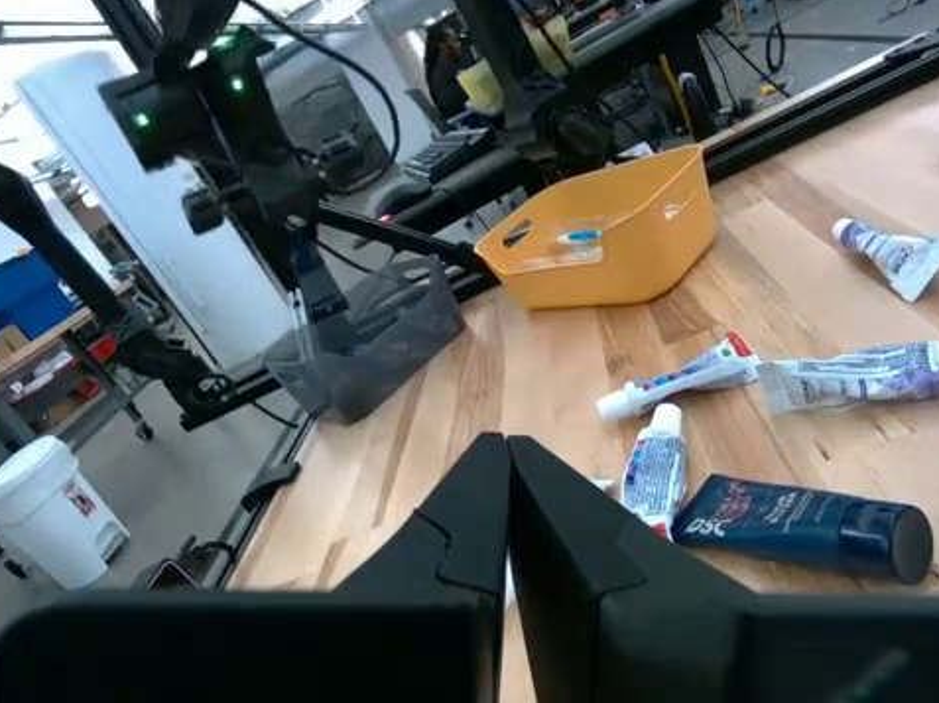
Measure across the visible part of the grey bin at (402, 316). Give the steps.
Physical size ≈ 20.2 cm
Edge pixels: (293, 398), (449, 287)
Size in pixels = sqrt((449 - 293)^2 + (398 - 287)^2) = 191 px
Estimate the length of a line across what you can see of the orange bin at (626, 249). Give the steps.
Physical size ≈ 20.6 cm
Edge pixels: (494, 271), (710, 210)
Size in pixels = sqrt((710 - 494)^2 + (271 - 210)^2) = 224 px
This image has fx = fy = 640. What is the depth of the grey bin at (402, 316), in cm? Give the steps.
Depth = focal length * physical size / size in pixels = 640 * 20.2 / 191 = 67.7 cm
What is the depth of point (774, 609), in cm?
3.5
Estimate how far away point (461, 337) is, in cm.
69.0
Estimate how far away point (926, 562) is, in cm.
23.2
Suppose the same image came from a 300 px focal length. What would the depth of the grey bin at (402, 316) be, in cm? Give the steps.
Depth = focal length * physical size / size in pixels = 300 * 20.2 / 191 = 31.7 cm
